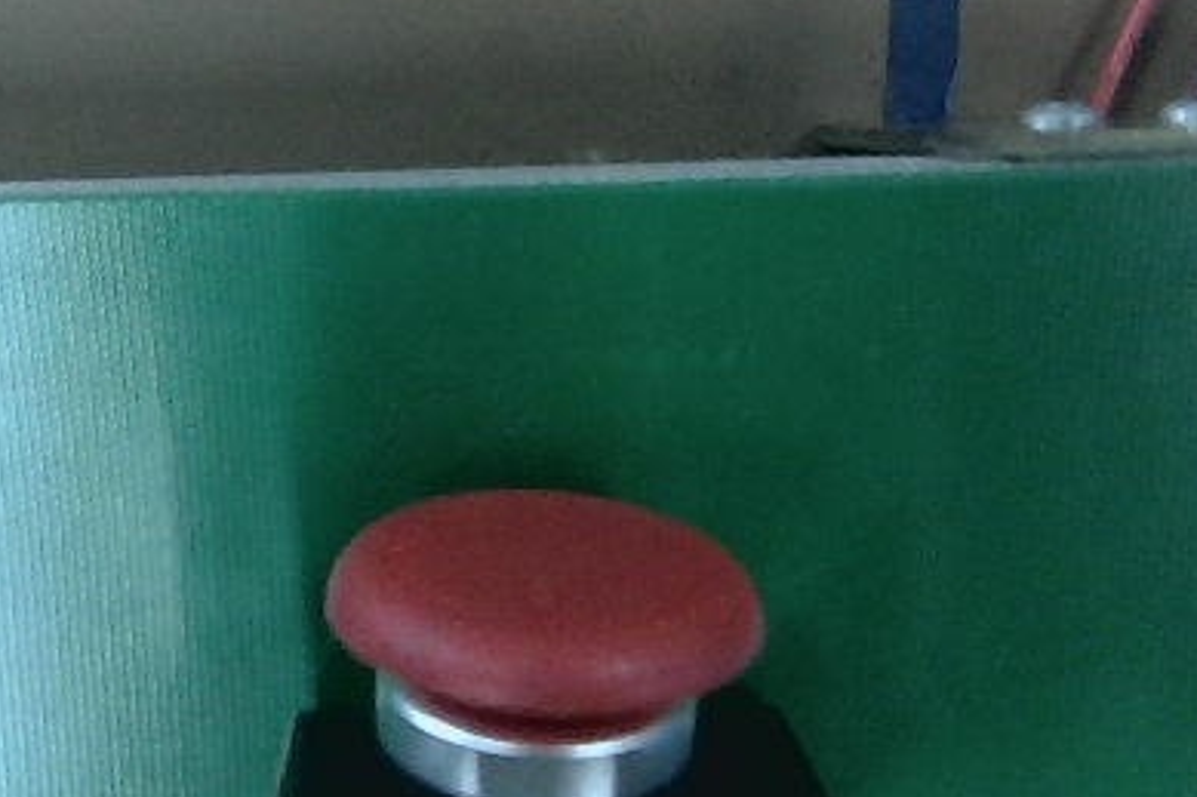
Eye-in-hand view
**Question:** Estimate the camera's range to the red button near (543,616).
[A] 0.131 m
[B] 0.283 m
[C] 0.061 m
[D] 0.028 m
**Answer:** A

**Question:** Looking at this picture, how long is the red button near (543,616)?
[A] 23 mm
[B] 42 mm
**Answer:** B

